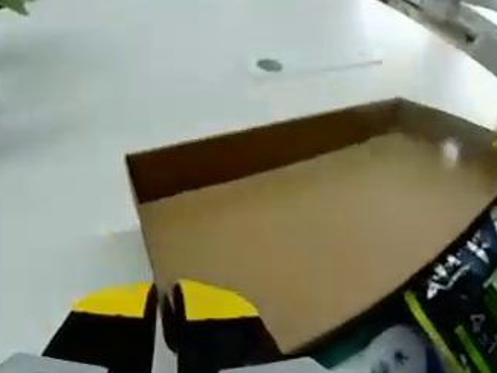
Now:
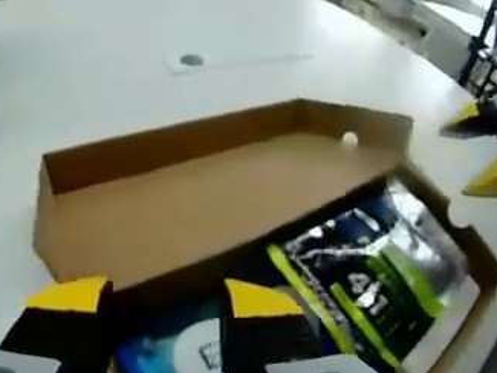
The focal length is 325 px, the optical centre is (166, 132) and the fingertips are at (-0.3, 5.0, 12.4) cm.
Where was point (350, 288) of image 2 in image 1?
[471, 328]
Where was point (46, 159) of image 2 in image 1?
[130, 162]
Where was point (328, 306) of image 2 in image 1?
[453, 348]
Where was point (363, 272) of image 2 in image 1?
[481, 312]
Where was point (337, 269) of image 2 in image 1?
[460, 310]
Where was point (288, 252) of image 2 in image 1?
[422, 293]
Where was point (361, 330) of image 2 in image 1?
[480, 371]
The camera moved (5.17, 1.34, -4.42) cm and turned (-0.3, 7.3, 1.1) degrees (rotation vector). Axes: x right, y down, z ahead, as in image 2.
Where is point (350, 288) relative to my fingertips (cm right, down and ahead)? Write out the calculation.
In image 1: (471, 328)
Lens distortion: too large to triangulate
Depth ≈ 16.2 cm
Right of the camera ≈ 11.5 cm
Down from the camera ≈ 9.7 cm
Offset = (right, down, depth) - fingertips = (11.5, 9.7, 16.2) - (-0.3, 5.0, 12.4) = (11.8, 4.7, 3.8) cm
Is that point where the fingertips would close? no
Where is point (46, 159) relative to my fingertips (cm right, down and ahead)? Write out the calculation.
In image 1: (130, 162)
Lens distortion: too large to triangulate
Depth ≈ 27.3 cm
Right of the camera ≈ -10.6 cm
Down from the camera ≈ 2.4 cm
Offset = (right, down, depth) - fingertips = (-10.6, 2.4, 27.3) - (-0.3, 5.0, 12.4) = (-10.3, -2.6, 14.9) cm
Is that point where the fingertips would close? no
